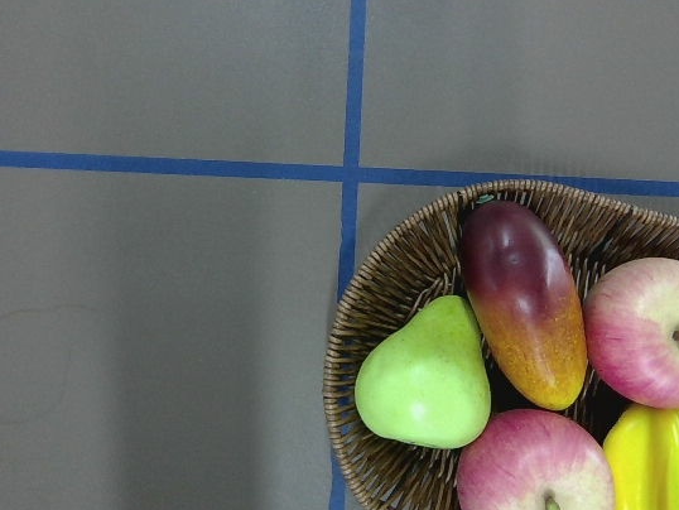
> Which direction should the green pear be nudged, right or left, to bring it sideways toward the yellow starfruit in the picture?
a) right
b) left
a)
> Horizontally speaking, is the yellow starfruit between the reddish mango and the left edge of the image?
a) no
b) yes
a)
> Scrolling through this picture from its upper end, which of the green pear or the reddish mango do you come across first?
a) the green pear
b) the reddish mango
b)
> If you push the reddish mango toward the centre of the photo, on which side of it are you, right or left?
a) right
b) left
a)
